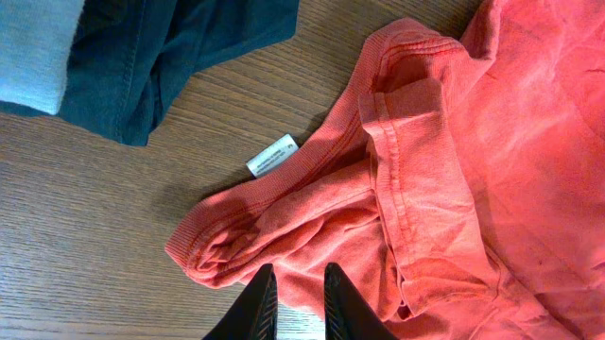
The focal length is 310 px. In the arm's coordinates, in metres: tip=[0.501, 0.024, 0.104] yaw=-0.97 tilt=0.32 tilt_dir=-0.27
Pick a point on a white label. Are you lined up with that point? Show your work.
White label: pixel (272, 155)
Going straight down, the gripper lands at: (262, 183)
Gap right in the picture ≈ 0.008 m
Gap up in the picture ≈ 0.017 m
Picture right, in the arm's axes = (cos(yaw), sin(yaw)) = (cos(-0.97), sin(-0.97)) = (0.565, -0.825)
Picture up, in the arm's axes = (-sin(yaw), cos(yaw)) = (0.825, 0.565)
Move = gap right × picture right + gap up × picture up = 0.008 × (0.565, -0.825) + 0.017 × (0.825, 0.565) = (0.019, 0.003) m
Target = tip + move = (0.501, 0.024) + (0.019, 0.003) = (0.520, 0.027) m
Length of the move = √(0.019² + 0.003²) = 0.019 m
Lined up (within 0.02 m)? 0.019 < 0.02, so yes
